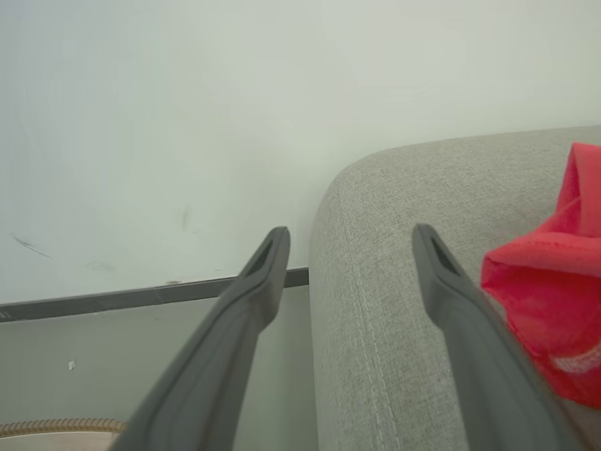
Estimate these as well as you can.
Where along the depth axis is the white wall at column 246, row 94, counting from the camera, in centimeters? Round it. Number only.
38
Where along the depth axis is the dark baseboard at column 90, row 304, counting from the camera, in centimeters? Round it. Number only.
62
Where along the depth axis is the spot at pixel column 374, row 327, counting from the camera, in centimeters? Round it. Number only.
17
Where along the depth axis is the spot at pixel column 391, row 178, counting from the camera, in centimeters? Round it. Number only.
25
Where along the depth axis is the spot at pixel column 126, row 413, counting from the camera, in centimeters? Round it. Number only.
47
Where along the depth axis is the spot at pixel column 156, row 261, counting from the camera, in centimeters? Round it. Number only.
56
